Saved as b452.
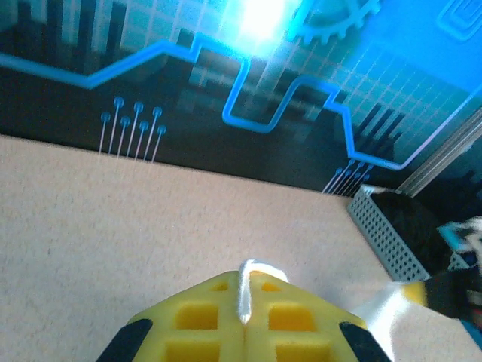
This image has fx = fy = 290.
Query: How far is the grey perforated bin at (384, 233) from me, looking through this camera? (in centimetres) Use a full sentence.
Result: The estimated depth of the grey perforated bin at (384, 233) from the camera is 73.4 centimeters.
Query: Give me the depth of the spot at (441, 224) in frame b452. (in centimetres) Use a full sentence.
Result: The scene depth at the spot at (441, 224) in frame b452 is 83.1 centimeters.
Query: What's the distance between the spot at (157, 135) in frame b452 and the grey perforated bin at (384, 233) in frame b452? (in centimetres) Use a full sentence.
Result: Between the spot at (157, 135) in frame b452 and the grey perforated bin at (384, 233) in frame b452, the distance is 59.7 centimeters.
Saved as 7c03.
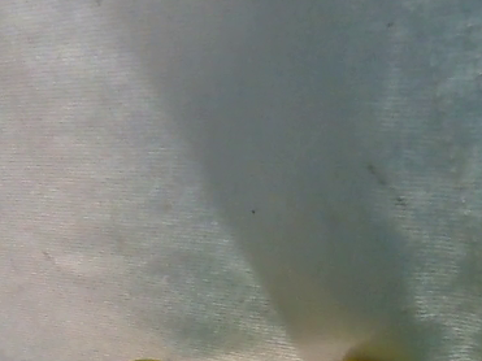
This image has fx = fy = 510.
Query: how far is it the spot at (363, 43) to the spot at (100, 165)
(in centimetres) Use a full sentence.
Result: As the crow flies, the spot at (363, 43) to the spot at (100, 165) is 5.3 centimeters.
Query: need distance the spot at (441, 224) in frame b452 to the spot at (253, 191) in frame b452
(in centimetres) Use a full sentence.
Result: Measured in 3D, the distance from the spot at (441, 224) in frame b452 to the spot at (253, 191) in frame b452 is 56.1 centimeters.
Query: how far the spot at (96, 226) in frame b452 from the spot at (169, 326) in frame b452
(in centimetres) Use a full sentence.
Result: A straight line from the spot at (96, 226) in frame b452 to the spot at (169, 326) in frame b452 would be 48.4 centimeters long.
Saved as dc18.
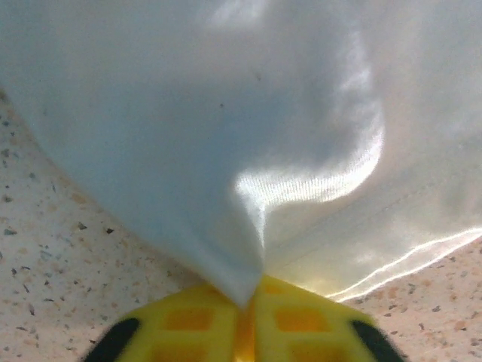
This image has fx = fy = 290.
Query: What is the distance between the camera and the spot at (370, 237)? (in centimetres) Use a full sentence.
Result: Along the camera's viewing axis, the spot at (370, 237) is 8.4 centimeters out.
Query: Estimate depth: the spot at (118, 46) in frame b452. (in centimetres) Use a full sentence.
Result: The depth of the spot at (118, 46) in frame b452 is 49.3 centimeters.
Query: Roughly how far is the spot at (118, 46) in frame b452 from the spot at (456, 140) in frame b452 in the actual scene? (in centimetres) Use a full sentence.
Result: Between the spot at (118, 46) in frame b452 and the spot at (456, 140) in frame b452, the distance is 88.0 centimeters.
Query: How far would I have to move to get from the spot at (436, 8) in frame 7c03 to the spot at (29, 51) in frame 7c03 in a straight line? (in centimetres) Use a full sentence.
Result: Between the spot at (436, 8) in frame 7c03 and the spot at (29, 51) in frame 7c03, the distance is 7.1 centimeters.
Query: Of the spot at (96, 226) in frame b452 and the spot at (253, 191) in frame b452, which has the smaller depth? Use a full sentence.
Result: Between the spot at (96, 226) in frame b452 and the spot at (253, 191) in frame b452, the lens is nearest to the spot at (96, 226) in frame b452.
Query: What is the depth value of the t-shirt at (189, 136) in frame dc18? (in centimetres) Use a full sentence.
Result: The camera sees the t-shirt at (189, 136) in frame dc18 at a depth of 7.9 centimeters.
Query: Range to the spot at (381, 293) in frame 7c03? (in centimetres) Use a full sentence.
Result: The depth of the spot at (381, 293) in frame 7c03 is 8.3 centimeters.
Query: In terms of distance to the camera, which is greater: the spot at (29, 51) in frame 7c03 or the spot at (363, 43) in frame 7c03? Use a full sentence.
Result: Out of the spot at (29, 51) in frame 7c03 and the spot at (363, 43) in frame 7c03, the one further from the camera is the spot at (29, 51) in frame 7c03.
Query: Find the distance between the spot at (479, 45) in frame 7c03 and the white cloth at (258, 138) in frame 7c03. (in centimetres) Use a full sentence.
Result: distance from the spot at (479, 45) in frame 7c03 to the white cloth at (258, 138) in frame 7c03 is roughly 3.5 centimeters
